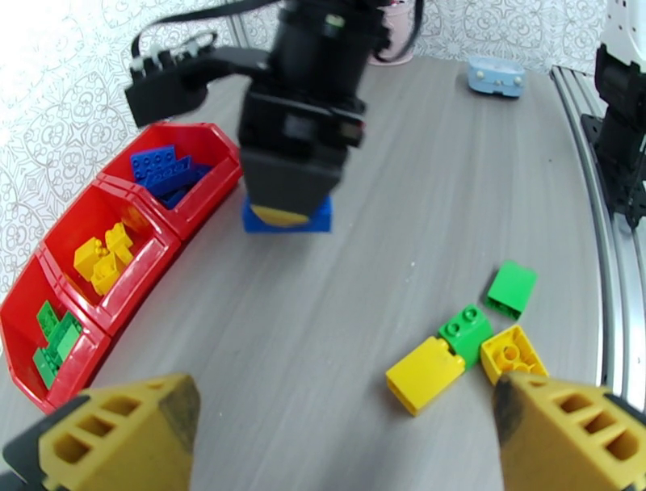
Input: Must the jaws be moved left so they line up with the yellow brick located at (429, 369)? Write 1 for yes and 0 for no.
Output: 0
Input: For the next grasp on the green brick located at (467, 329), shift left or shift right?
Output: right
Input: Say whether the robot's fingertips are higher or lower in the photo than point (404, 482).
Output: higher
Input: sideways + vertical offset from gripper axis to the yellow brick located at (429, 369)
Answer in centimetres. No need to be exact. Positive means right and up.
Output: [5, -7]
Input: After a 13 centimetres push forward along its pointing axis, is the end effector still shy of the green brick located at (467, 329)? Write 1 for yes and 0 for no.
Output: 0
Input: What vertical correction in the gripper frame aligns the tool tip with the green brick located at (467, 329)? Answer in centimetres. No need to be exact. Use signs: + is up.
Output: -6
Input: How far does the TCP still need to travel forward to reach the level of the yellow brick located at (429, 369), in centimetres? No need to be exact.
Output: 7
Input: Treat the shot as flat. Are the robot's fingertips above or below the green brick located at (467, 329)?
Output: below
